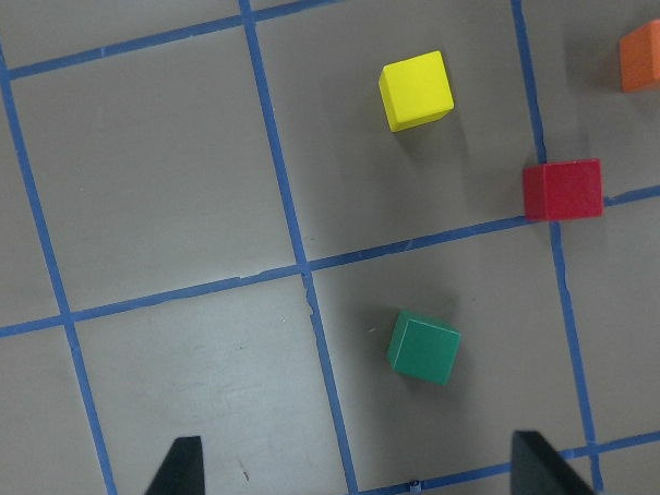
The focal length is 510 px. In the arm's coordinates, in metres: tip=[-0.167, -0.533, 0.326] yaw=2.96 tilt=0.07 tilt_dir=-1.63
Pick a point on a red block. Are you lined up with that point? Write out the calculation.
Red block: at (562, 190)
Spot straight below the gripper: (332, 307)
Error right in the picture ≈ 0.196 m
Error up in the picture ≈ 0.104 m
Picture right, in the arm's axes = (cos(yaw), sin(yaw)) = (cos(2.96), sin(2.96)) = (-0.984, 0.181)
Picture up, in the arm's axes = (-sin(yaw), cos(yaw)) = (-0.181, -0.984)
Move = error right × picture right + error up × picture up = 0.196 × (-0.984, 0.181) + 0.104 × (-0.181, -0.984) = (-0.212, -0.067) m
Goal = tip + move = (-0.167, -0.533) + (-0.212, -0.067) = (-0.379, -0.600) m
Distance to move = √((-0.212)² + (-0.067)²) = 0.222 m
Lined up (within 0.02 m)? 0.222 ≥ 0.02, so no
